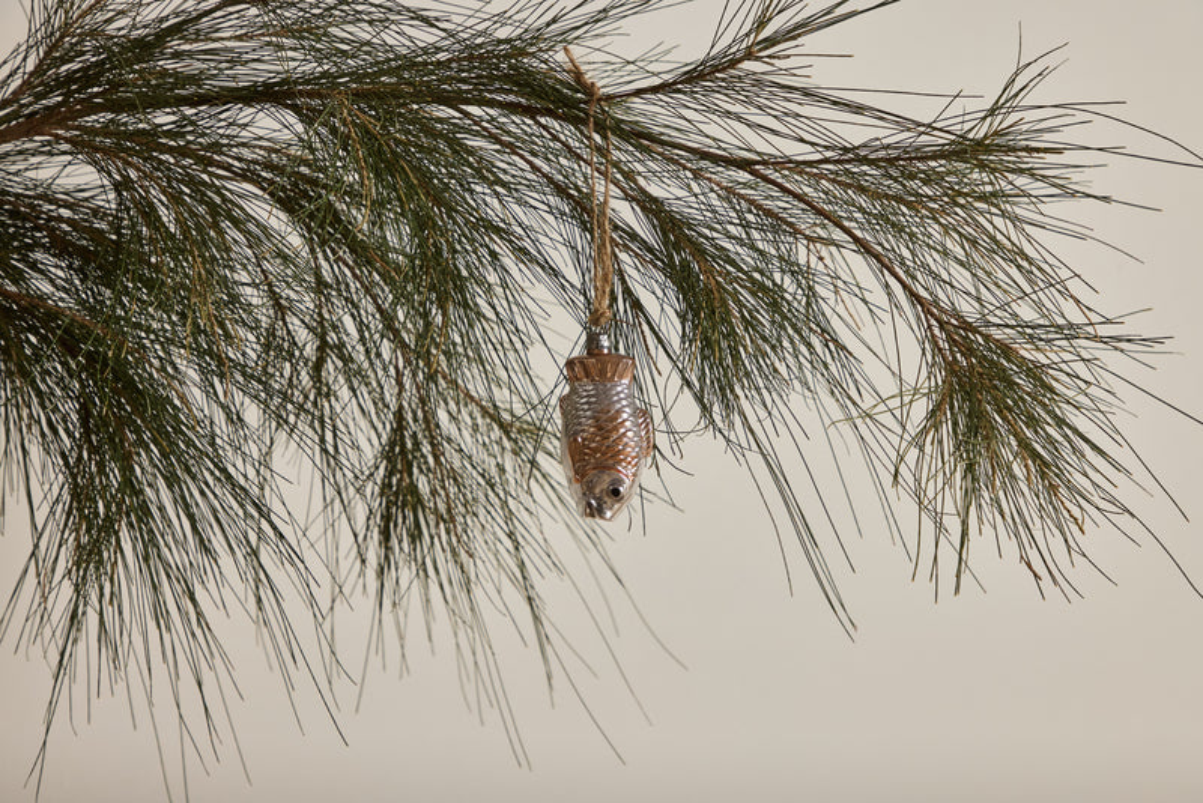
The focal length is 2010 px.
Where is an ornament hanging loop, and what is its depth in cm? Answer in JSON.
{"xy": [597, 215], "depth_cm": 87.1}
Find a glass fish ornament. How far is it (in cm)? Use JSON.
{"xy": [603, 430], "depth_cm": 82.0}
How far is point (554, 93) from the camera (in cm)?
88.5
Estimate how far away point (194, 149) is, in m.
0.920
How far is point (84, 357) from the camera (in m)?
0.946
